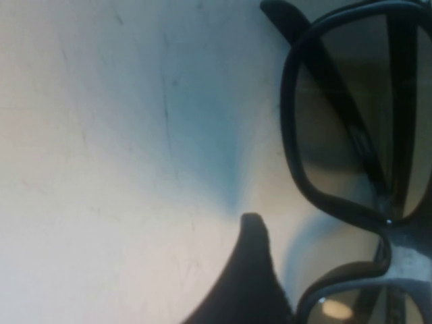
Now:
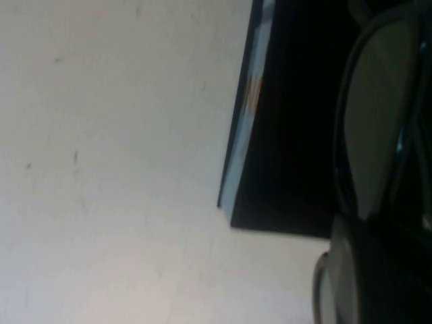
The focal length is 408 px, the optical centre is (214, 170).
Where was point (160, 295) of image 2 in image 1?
[124, 114]
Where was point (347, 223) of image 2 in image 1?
on the gripper
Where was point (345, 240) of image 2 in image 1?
on the gripper
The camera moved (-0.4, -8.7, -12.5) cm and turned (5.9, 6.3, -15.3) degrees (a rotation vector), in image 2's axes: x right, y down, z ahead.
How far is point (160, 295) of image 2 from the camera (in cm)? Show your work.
In image 1: (124, 114)
Lens distortion: small
Corrected for the turn = (124, 114) rotated by (-5.9, -6.3, 15.3) degrees = (90, 127)
Parallax in y = 127 - 295 = -168 px
Pixels from centre = 127 - 170 = -43 px
Depth = (focal length * move down - pixels from centre * move ahead) / parallax = (408 * (-8.7) - (-43) * (-12.5)) / (-168) = (-3549.6 - 537.5) / (-168) = -4087.1 / (-168) = 24.3 cm
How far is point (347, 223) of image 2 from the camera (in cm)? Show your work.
In image 1: it moves with the camera, so can't triangulate
Depth by eye: about 11.2 cm
